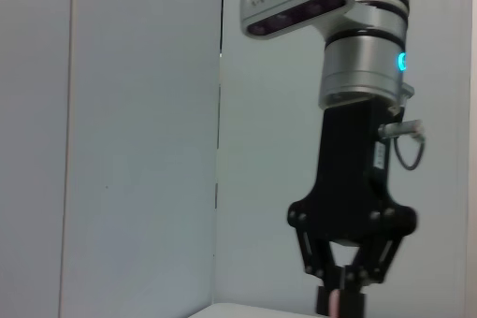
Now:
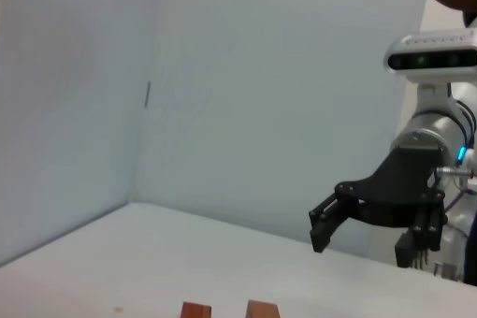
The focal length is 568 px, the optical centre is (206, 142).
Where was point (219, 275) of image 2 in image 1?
out of view
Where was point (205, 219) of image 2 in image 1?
[287, 313]
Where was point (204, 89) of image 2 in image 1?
[268, 183]
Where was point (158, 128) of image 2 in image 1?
[230, 227]
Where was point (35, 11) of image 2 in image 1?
[101, 132]
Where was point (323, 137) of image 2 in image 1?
hidden
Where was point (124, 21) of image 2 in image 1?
[185, 131]
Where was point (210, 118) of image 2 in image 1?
[279, 210]
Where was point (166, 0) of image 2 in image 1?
[223, 108]
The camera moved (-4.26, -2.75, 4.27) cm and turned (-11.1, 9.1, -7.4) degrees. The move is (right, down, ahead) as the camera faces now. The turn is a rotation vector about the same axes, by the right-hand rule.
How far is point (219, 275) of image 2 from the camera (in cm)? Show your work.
Same point in image 1: out of view, so can't triangulate
Depth ≈ 70.1 cm
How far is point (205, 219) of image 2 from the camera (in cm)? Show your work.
Same point in image 1: (287, 313)
Lens distortion: small
Without the rotation = (287, 313) rotated by (11.1, -9.1, 7.4) degrees = (180, 200)
Parallax in x = 180 − 205 = -25 px
Pixels from centre = 180 − 206 = -26 px
Depth = (focal length × move right − pixels from centre × move ahead) ÷ parallax = (568 × (-4.26) − (-26) × 4.27) ÷ (-25) = (-2419.68 − (-111.02)) ÷ (-25) = -2308.66 ÷ (-25) = 92.3 cm
